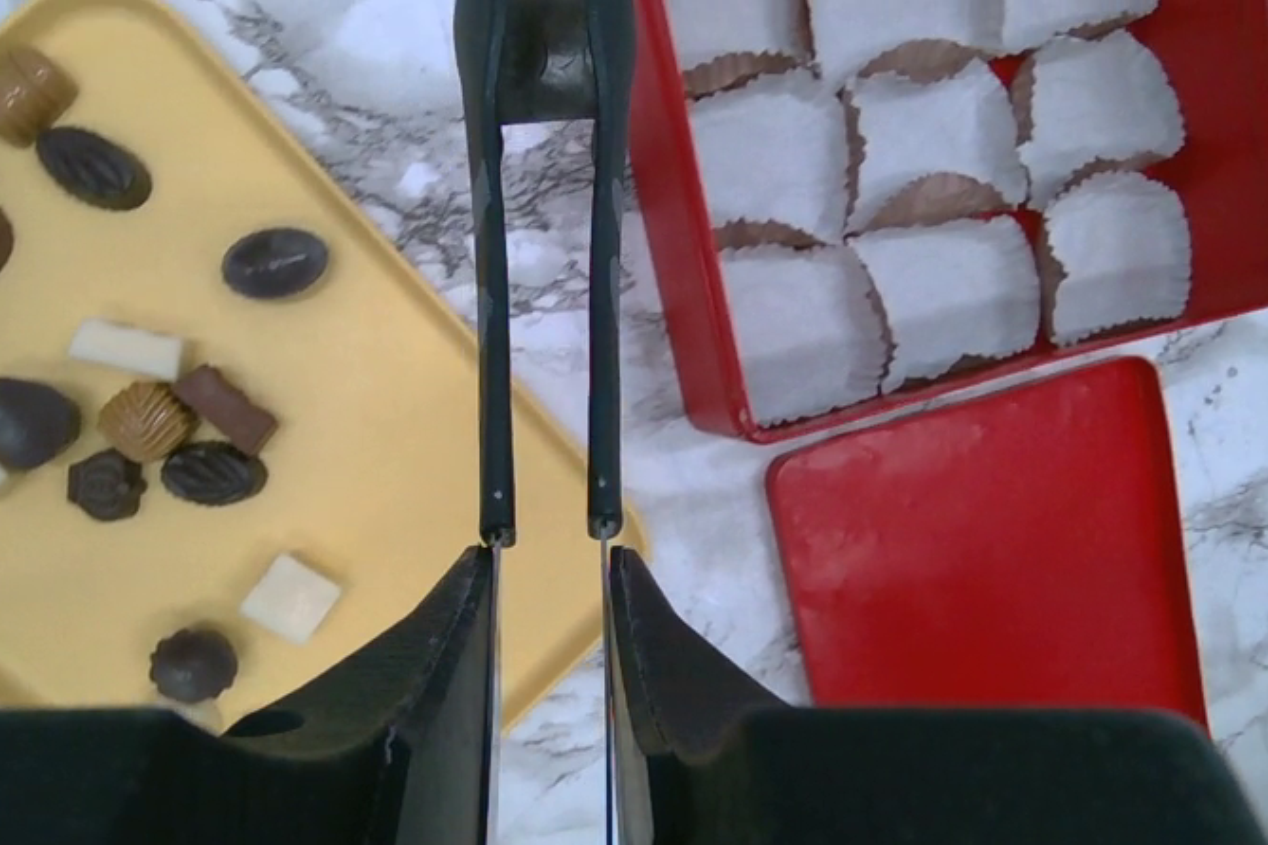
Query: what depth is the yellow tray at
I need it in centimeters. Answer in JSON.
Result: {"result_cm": 30}
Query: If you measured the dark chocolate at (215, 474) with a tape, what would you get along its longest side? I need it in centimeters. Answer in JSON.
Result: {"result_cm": 4}
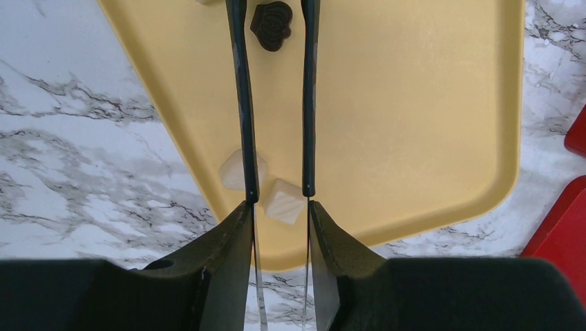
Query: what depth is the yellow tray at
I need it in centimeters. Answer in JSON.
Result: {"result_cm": 19}
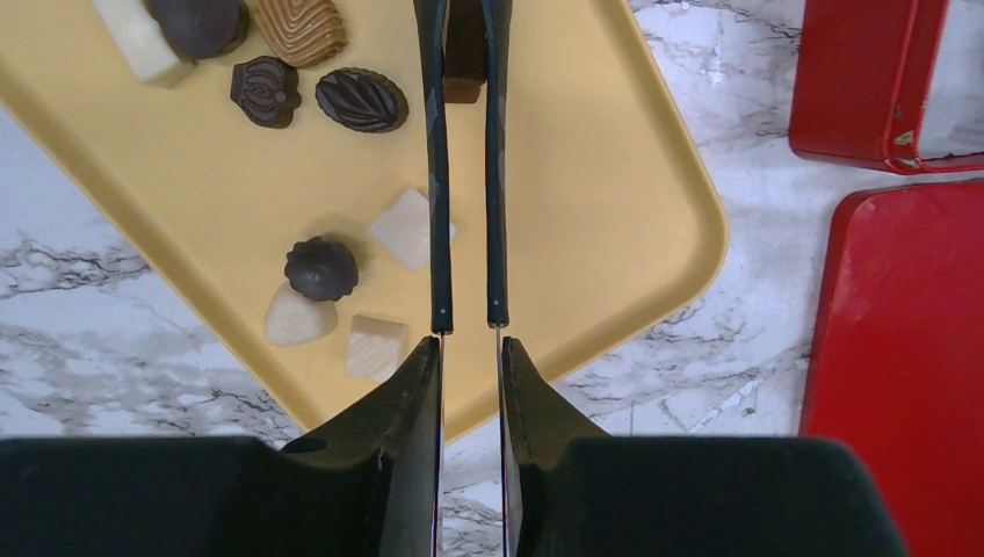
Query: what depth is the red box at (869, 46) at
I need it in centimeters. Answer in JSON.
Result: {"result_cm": 18}
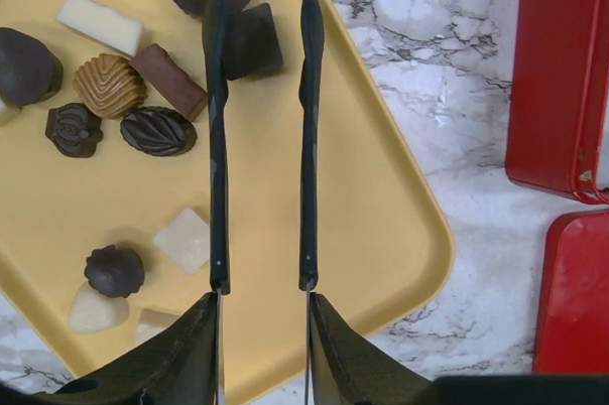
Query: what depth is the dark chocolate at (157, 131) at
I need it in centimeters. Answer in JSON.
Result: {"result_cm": 21}
